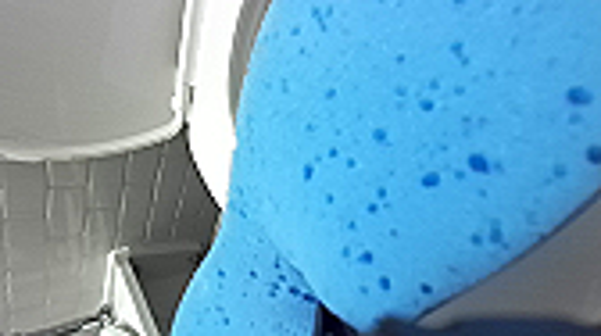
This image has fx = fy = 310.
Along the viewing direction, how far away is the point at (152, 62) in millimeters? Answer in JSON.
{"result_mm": 404}
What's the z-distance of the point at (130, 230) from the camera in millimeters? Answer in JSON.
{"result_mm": 899}
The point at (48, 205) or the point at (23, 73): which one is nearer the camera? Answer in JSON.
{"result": "point at (23, 73)"}
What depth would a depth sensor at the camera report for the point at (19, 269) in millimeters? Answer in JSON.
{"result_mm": 761}
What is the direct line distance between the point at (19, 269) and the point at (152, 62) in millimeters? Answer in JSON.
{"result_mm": 717}
